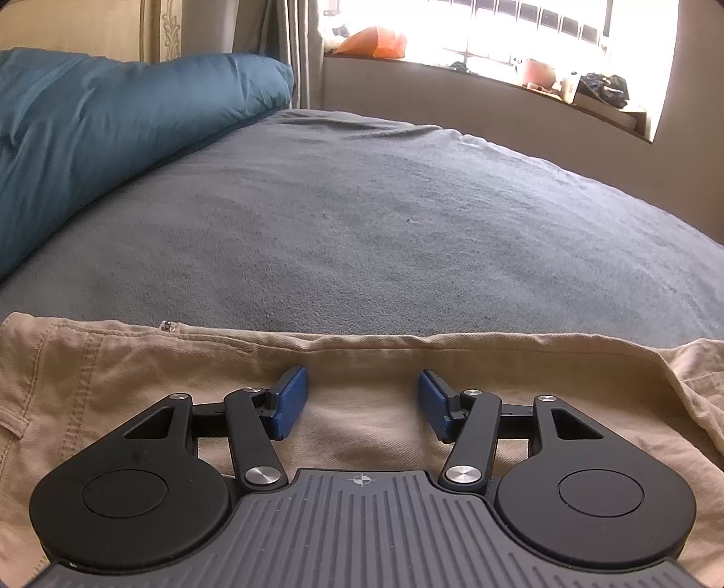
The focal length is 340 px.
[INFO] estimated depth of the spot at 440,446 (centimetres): 12
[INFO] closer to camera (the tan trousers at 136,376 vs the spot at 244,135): tan trousers at 136,376
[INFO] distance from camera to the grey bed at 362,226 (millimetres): 267
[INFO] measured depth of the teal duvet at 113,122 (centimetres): 25
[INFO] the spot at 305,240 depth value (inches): 10
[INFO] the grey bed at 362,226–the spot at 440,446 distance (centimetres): 19
